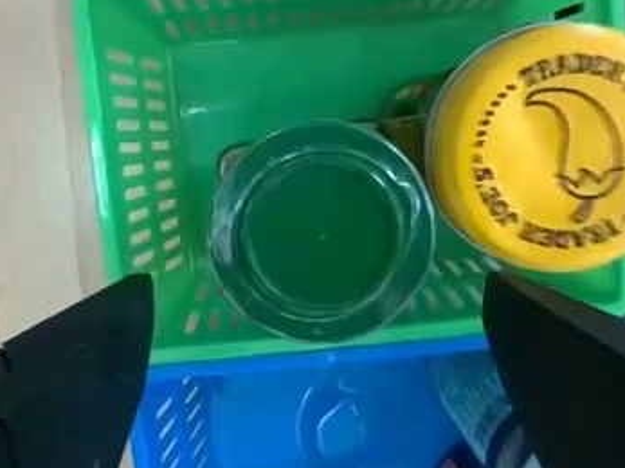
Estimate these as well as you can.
Of the yellow-lidded jar at pixel x=562, y=148 or the green-lidded jar at pixel x=319, y=229, which would a left-moving sweep hit last?

the green-lidded jar

Which is horizontally closer to the right edge of the image, the green-lidded jar at pixel x=319, y=229 or the yellow-lidded jar at pixel x=562, y=148?

the yellow-lidded jar

